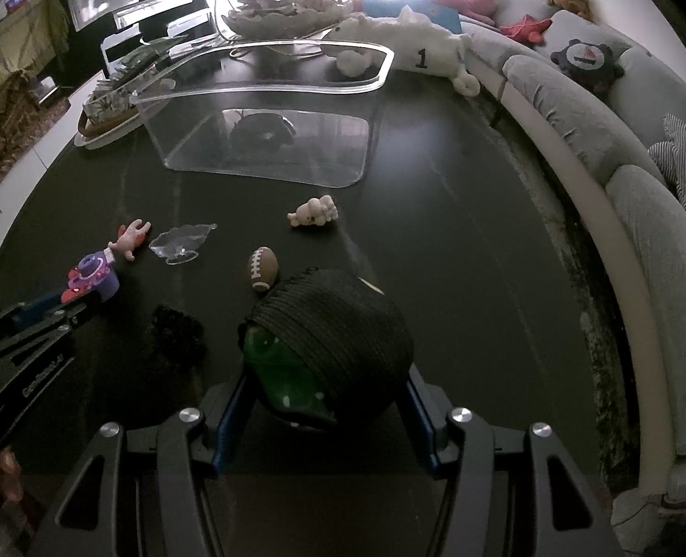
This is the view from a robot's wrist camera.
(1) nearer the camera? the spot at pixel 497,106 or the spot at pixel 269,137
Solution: Pretty sure it's the spot at pixel 269,137.
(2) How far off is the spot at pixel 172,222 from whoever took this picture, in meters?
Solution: It's about 0.216 m away.
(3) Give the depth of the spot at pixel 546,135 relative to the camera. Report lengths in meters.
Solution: The depth is 0.706 m.
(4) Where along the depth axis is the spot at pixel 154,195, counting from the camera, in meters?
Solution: Somewhere near 0.235 m.
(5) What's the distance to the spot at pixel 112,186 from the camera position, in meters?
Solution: Roughly 0.245 m from the viewpoint.
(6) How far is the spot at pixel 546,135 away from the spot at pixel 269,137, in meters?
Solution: Just about 0.986 m.
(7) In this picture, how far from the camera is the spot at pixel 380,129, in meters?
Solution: 0.292 m, roughly.
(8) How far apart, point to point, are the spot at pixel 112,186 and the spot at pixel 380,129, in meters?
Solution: It's about 0.323 m.
